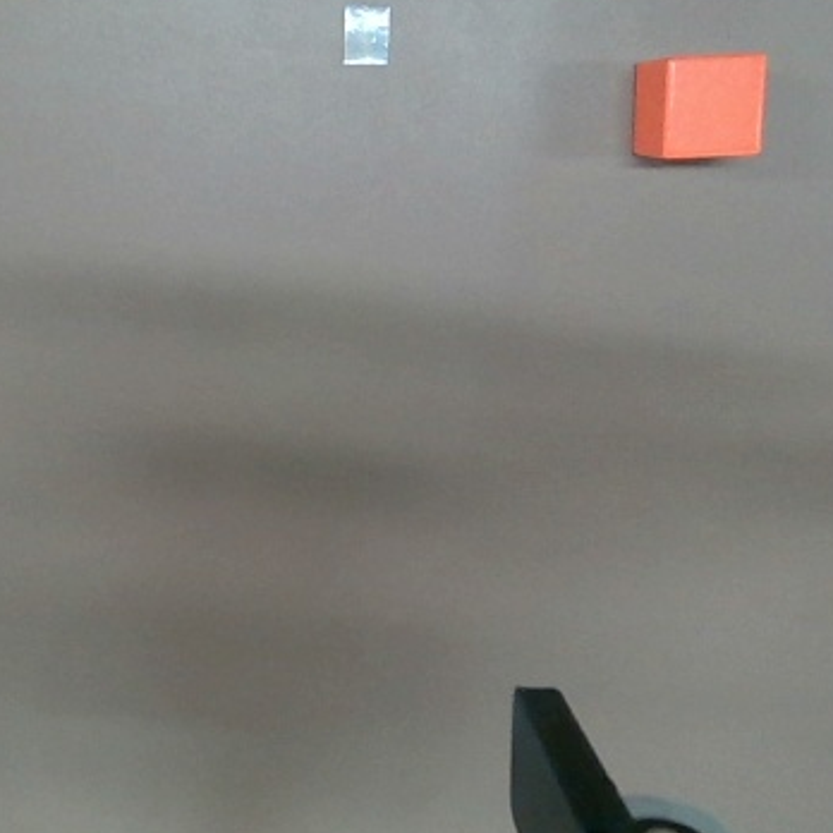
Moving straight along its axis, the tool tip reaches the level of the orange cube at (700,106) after 313 mm.
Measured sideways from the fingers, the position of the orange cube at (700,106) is 210 mm to the right.
